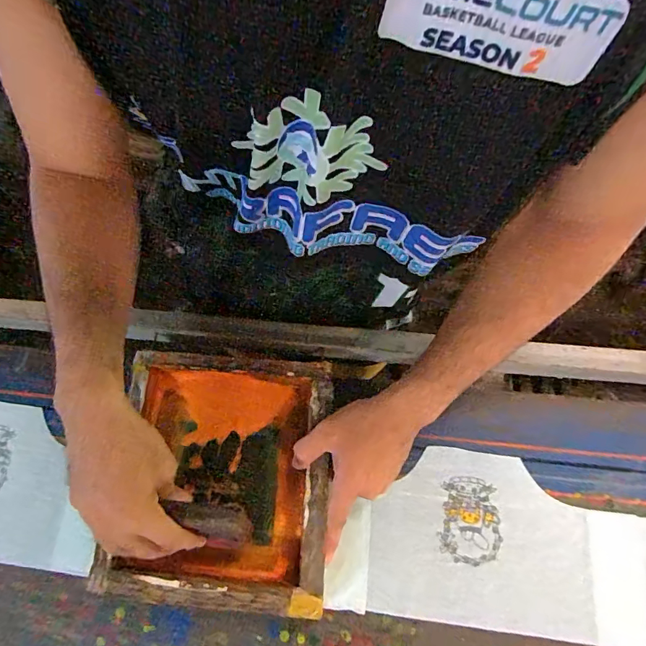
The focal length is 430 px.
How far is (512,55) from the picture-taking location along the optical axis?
0.206m

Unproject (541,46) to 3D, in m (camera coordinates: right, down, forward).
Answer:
(0.093, -0.118, 0.203)

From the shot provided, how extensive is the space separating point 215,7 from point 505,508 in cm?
50.0

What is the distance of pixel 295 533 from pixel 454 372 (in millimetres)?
230

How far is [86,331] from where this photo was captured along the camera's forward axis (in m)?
0.351

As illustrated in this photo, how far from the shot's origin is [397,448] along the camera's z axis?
422mm

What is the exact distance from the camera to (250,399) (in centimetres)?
48.6

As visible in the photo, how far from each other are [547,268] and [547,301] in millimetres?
28

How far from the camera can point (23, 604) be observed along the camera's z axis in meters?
0.398

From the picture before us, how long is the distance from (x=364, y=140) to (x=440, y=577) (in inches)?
16.20

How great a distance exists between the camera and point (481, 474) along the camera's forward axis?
1.538ft

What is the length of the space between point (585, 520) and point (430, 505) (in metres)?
0.160

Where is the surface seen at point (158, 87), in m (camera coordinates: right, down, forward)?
(-0.105, -0.148, 0.271)

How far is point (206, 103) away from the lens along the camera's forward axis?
11.36 inches

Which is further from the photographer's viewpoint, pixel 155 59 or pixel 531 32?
pixel 155 59

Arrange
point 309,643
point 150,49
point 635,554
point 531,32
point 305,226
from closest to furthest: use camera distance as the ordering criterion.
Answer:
point 531,32 < point 150,49 < point 305,226 < point 309,643 < point 635,554

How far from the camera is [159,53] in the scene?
0.853ft

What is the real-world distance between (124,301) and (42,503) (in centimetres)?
26.1

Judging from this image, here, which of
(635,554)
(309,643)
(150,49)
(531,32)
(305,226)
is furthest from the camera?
(635,554)

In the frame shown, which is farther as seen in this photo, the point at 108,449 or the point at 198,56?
the point at 108,449

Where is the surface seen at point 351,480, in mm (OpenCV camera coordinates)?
(26, 154, 409)

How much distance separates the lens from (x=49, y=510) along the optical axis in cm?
43.7

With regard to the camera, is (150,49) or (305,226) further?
(305,226)
